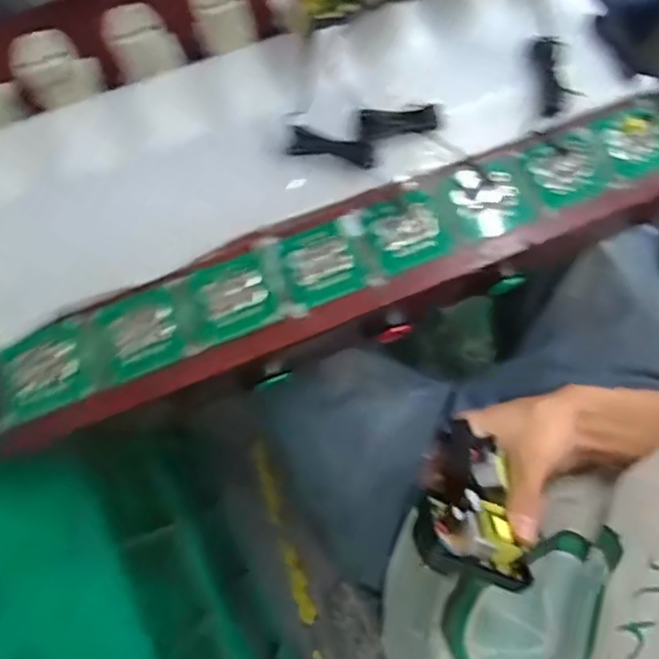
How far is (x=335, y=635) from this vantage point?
1.142m

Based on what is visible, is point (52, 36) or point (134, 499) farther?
point (134, 499)

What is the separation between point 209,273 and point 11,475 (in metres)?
0.256

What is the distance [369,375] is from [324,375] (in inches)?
2.06

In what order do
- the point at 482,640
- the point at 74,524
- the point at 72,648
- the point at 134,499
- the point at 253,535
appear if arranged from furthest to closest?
1. the point at 253,535
2. the point at 134,499
3. the point at 74,524
4. the point at 72,648
5. the point at 482,640

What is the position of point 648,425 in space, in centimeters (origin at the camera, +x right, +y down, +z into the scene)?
(24.8, 7.0, 46.4)

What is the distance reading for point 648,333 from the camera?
62.3 centimetres

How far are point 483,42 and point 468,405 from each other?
39.1 centimetres

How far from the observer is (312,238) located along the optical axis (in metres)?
0.482

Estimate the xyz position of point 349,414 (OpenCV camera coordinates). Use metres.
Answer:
(0.025, 0.084, 0.667)

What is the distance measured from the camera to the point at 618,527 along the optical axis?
42.6 cm

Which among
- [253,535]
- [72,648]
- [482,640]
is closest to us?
[482,640]

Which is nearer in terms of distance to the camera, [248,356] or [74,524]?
[248,356]

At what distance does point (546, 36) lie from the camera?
480 millimetres

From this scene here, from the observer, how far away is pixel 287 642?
1.131 metres

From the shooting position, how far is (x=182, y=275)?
1.585ft

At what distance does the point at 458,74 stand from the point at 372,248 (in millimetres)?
187

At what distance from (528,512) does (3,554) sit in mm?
409

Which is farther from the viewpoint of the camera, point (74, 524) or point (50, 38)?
point (74, 524)

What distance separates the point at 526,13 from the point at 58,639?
662mm

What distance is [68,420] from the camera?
460mm

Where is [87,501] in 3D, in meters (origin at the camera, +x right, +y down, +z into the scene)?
(-0.246, 0.167, 0.671)

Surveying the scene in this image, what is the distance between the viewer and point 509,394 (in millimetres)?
665
